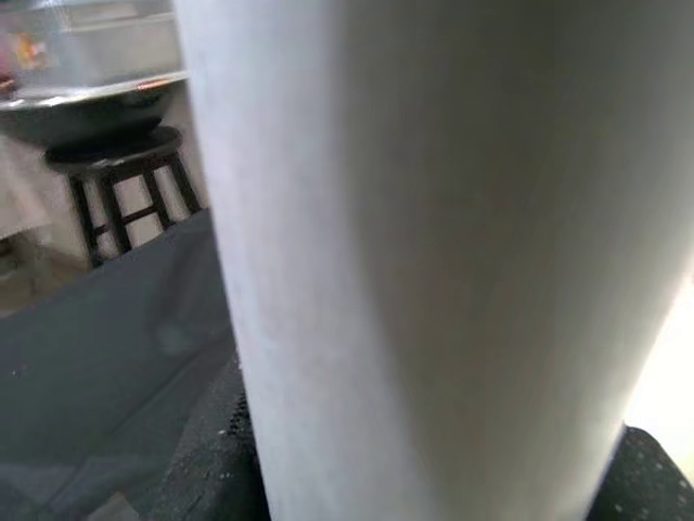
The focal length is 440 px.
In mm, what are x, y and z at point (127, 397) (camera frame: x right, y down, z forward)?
(-121, 78, 240)

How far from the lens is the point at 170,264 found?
0.35 m

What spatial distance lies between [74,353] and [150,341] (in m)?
0.05

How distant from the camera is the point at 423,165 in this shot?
0.04 metres

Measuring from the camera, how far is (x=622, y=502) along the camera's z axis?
6.2 centimetres

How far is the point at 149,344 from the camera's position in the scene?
10.72 inches

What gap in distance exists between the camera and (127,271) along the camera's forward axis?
343mm

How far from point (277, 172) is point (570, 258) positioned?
3.3cm

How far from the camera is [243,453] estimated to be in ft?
0.21

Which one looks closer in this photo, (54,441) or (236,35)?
(236,35)

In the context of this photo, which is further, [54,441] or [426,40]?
[54,441]

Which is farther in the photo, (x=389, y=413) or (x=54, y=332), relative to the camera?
(x=54, y=332)

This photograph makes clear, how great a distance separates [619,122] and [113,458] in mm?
245

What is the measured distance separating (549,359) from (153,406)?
232 mm

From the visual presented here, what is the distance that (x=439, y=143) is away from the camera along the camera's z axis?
0.134ft

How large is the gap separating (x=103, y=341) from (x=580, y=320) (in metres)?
0.29

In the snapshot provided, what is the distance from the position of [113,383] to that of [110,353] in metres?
0.03

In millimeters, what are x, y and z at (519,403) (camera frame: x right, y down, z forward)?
(22, 18, 54)

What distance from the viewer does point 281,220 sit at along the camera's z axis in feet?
0.16

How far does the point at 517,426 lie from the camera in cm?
5.6

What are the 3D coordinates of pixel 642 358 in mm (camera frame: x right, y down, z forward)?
(42, 14, 61)
